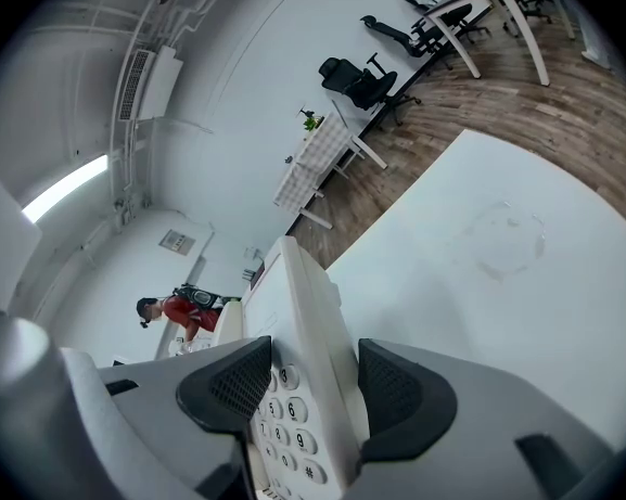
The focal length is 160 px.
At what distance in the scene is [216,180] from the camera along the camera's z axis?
2495 mm

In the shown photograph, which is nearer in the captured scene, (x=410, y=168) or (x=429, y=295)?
(x=429, y=295)

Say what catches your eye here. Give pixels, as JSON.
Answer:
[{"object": "keypad", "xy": [291, 412]}]

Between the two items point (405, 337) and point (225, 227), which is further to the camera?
point (225, 227)

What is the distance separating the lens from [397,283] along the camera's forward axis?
0.155 m

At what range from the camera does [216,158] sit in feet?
7.440

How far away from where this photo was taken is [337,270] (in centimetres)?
24.6

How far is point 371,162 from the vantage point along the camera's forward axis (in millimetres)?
1750

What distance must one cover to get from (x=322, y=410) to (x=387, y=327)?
10.6cm

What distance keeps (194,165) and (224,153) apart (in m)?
0.598

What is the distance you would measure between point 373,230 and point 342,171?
2218 millimetres

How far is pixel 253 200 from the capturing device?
279.6 cm

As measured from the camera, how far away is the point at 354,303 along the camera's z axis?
0.192 meters

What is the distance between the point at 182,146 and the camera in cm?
204.3

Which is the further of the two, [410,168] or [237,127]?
[237,127]

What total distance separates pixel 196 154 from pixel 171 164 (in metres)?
0.560

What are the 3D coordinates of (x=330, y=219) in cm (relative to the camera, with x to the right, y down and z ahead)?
(22.1, -38.8, 206.6)

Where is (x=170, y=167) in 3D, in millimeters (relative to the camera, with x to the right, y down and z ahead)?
(-2505, -1492, 2204)
